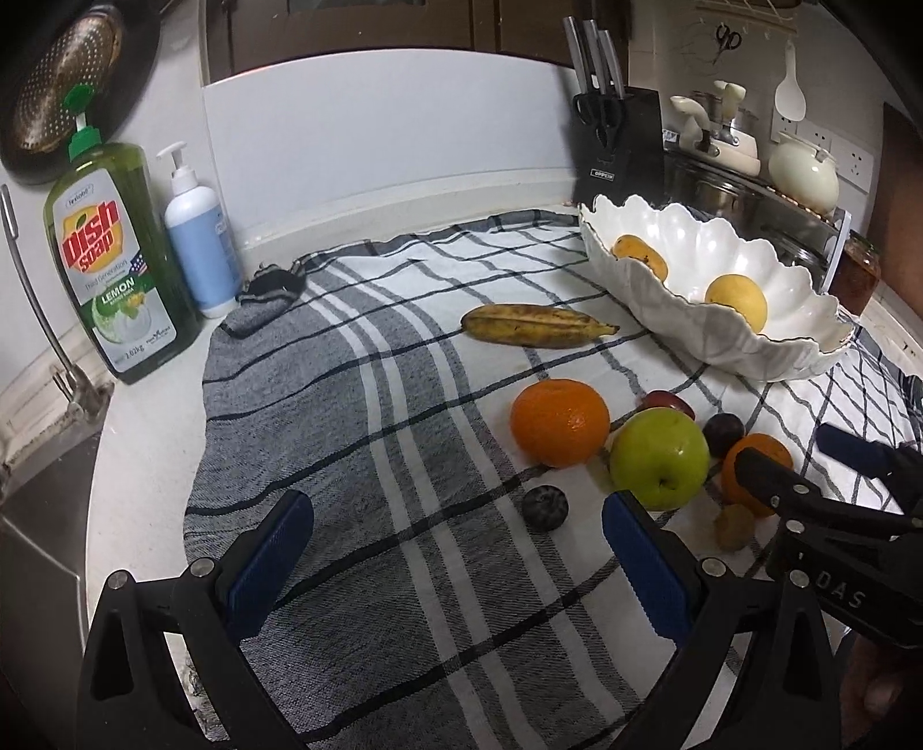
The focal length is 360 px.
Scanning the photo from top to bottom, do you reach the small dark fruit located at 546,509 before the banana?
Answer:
no
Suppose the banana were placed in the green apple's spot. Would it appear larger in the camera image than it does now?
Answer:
yes
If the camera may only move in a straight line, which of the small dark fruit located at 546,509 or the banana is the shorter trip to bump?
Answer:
the small dark fruit
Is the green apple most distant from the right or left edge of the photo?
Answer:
left
